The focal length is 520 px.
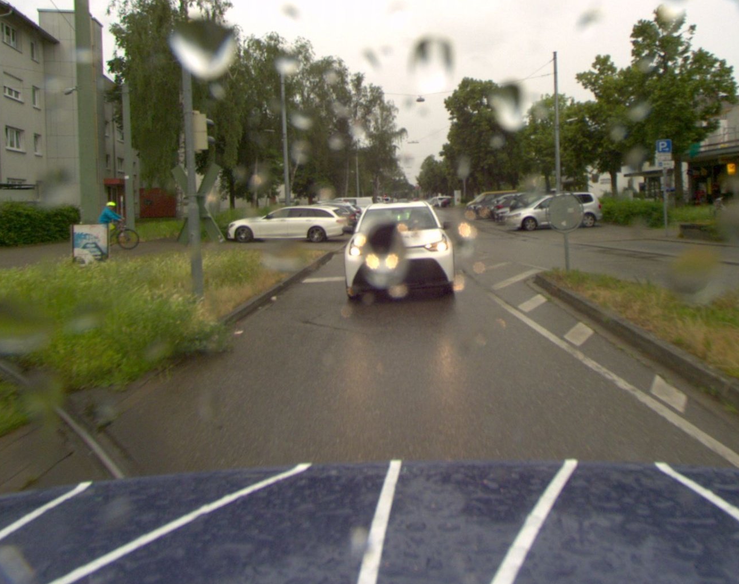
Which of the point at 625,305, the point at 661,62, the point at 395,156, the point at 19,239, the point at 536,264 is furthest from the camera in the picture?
the point at 395,156

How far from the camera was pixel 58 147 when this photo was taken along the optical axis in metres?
30.3

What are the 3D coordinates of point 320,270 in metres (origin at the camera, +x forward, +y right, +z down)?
(13.48, -1.19, -0.59)

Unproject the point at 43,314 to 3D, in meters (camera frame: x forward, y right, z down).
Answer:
(7.14, -4.19, 0.24)

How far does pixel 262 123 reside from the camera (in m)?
36.7

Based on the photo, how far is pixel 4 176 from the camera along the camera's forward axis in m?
25.8

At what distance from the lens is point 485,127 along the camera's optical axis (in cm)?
4540

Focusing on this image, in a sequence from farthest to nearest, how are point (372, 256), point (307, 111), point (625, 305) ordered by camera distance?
1. point (307, 111)
2. point (372, 256)
3. point (625, 305)

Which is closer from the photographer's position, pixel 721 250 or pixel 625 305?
pixel 625 305

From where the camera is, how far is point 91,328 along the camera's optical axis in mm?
6492

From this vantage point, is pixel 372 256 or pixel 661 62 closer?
pixel 372 256

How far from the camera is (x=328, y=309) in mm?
8295

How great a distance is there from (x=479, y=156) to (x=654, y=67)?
22.9m

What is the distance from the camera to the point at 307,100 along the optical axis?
4709 centimetres

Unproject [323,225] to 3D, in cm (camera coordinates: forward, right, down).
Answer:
(2067, -176, -268)

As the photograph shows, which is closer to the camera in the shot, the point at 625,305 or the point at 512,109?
the point at 625,305

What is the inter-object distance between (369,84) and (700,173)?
32746mm

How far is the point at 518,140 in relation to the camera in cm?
4733

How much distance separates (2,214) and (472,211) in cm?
3111

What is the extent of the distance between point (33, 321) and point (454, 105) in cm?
4574

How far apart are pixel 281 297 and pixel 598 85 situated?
32185 mm

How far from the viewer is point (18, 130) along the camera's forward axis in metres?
27.1

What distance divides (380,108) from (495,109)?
61.6 ft
